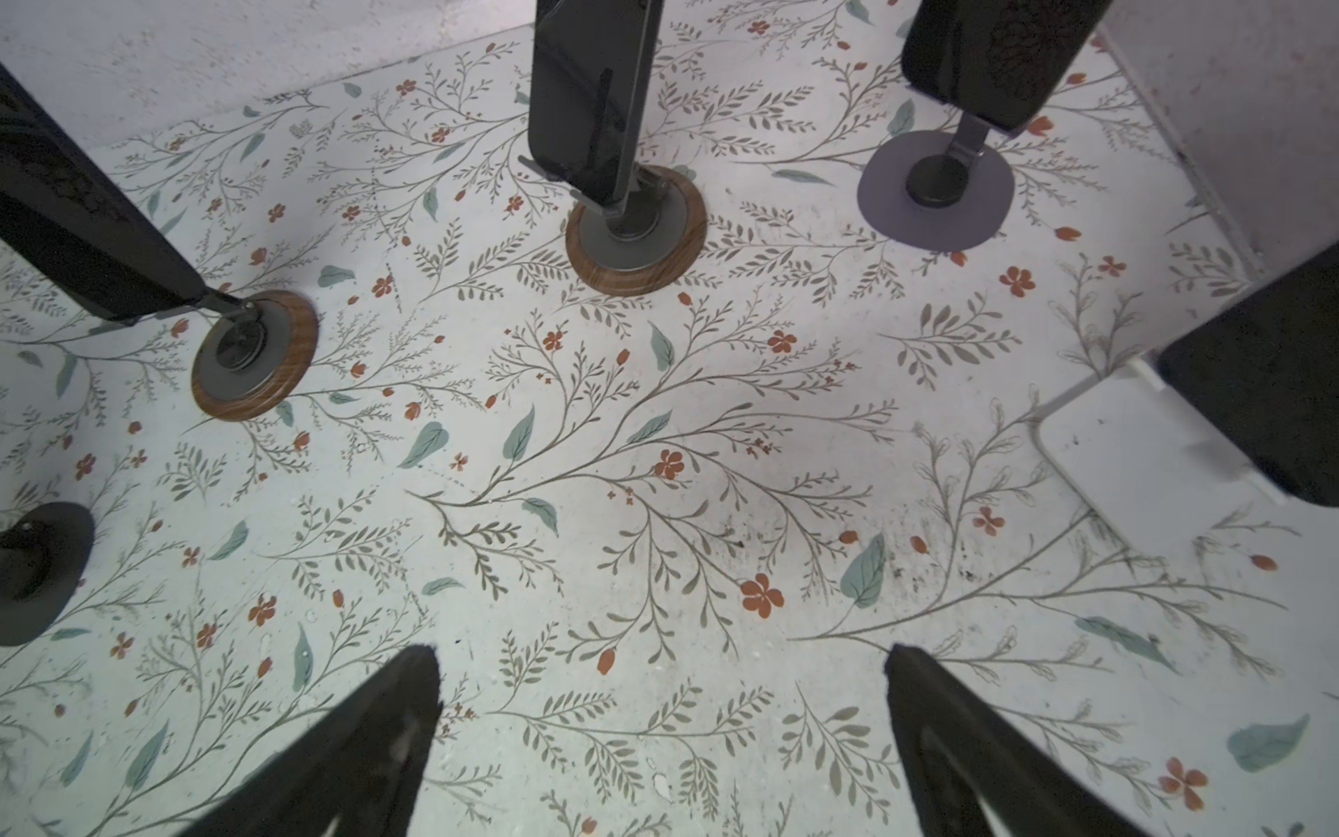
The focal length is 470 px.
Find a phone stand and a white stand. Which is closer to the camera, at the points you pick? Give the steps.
Phone stand: at (936, 181), depth ≈ 27.2 cm
White stand: at (1141, 455), depth ≈ 20.8 cm
Compare the depths: 20.8 < 27.2
Closer: white stand
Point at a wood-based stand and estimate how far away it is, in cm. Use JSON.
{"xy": [597, 254], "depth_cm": 29.5}
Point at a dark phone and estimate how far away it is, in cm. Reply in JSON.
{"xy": [987, 54], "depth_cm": 20.8}
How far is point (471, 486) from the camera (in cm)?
26.7
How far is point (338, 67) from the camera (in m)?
0.46
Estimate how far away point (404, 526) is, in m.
0.27
